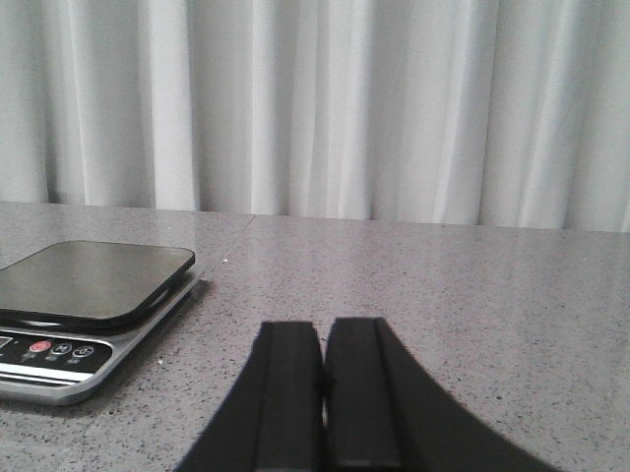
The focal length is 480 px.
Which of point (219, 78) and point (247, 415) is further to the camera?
point (219, 78)

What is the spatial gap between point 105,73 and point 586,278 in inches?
26.54

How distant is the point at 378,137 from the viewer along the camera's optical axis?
27.53 inches

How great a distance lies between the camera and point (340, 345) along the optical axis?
0.319ft

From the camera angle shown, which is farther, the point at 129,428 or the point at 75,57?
the point at 75,57

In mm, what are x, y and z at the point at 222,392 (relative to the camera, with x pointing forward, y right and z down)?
(303, -56, 105)

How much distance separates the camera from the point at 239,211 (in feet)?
2.458

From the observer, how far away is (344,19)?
66.3cm

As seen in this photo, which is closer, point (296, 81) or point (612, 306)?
point (612, 306)

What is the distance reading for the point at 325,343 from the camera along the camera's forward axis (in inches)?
14.22

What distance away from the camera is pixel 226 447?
0.213ft

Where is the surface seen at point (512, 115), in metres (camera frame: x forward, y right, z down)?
(0.682, 0.280, -0.153)

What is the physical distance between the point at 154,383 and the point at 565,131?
62.0 cm

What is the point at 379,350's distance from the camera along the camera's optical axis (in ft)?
0.310

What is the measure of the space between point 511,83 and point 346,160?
0.814 feet

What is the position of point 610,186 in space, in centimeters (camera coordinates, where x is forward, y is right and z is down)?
(69.7, 42.6, -5.5)

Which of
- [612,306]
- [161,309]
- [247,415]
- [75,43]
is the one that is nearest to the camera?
[247,415]

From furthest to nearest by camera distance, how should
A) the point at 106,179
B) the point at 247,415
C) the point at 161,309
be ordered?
the point at 106,179 > the point at 161,309 > the point at 247,415

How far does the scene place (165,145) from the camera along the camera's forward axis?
0.720 m

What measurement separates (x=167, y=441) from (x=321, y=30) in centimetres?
57.0

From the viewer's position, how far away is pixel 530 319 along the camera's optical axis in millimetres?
419

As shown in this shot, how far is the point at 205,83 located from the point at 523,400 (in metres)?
0.581

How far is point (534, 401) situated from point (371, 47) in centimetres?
49.8
